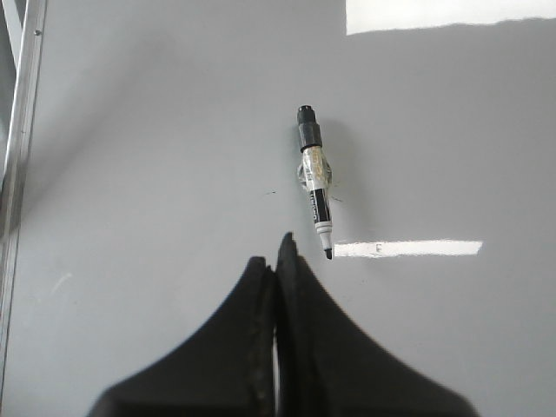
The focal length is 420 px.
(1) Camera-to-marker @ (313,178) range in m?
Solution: 0.359
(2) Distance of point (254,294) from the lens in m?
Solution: 0.098
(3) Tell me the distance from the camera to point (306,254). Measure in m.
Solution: 0.372
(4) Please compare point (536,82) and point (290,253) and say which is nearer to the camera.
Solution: point (290,253)
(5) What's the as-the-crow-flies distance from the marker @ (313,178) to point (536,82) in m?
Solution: 0.226
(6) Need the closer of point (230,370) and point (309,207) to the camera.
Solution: point (230,370)
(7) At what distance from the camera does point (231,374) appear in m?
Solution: 0.063
